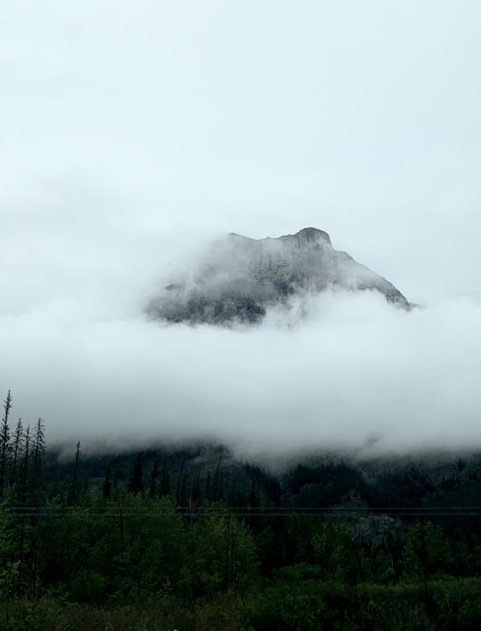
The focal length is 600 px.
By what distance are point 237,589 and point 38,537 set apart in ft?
90.5

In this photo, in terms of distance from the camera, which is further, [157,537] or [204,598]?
[157,537]

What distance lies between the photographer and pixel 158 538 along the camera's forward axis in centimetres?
7981

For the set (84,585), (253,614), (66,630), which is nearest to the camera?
(66,630)

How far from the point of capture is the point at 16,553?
2820 inches

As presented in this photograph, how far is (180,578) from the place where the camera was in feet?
244

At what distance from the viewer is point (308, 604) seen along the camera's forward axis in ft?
194

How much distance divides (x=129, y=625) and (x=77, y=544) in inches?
1190

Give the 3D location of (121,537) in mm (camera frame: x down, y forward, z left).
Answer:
(28588, 77188, 15297)

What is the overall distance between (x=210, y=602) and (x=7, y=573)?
20.7m

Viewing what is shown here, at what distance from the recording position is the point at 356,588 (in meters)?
64.6

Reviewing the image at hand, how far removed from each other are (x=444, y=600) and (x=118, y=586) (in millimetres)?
37490

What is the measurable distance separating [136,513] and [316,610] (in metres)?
28.6

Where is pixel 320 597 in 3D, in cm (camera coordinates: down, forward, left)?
(2881, 6131, -815)

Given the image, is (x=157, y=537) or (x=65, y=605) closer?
(x=65, y=605)

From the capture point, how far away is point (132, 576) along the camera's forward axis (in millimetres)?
73125

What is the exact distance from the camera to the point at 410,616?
59.6m

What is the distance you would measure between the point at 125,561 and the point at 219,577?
38.7ft

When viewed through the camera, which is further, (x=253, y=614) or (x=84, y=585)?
(x=84, y=585)

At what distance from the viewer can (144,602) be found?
6172 centimetres

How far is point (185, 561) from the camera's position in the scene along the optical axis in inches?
3103

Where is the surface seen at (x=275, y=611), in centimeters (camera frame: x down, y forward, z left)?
(2846, 5766, -338)

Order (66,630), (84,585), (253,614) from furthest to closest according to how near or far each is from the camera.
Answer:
(84,585)
(253,614)
(66,630)
